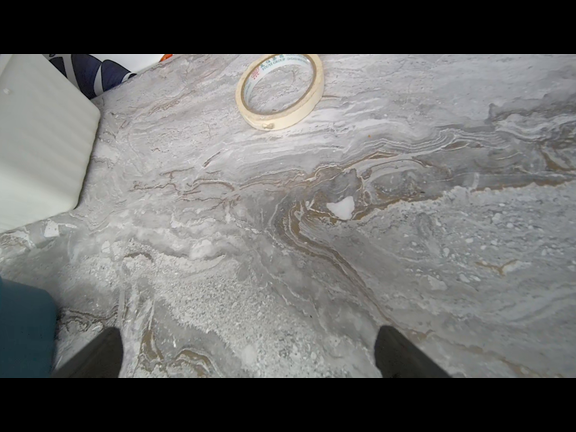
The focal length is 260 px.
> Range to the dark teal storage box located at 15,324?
23 cm.
